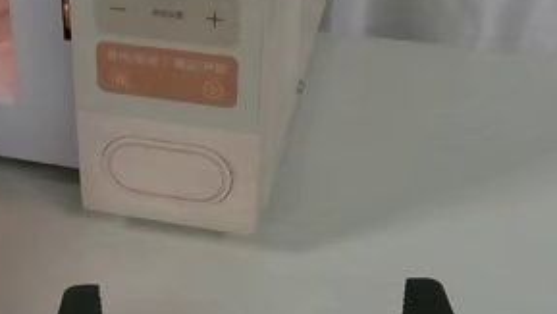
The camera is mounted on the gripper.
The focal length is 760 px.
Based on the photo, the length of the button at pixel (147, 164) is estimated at 2 inches.
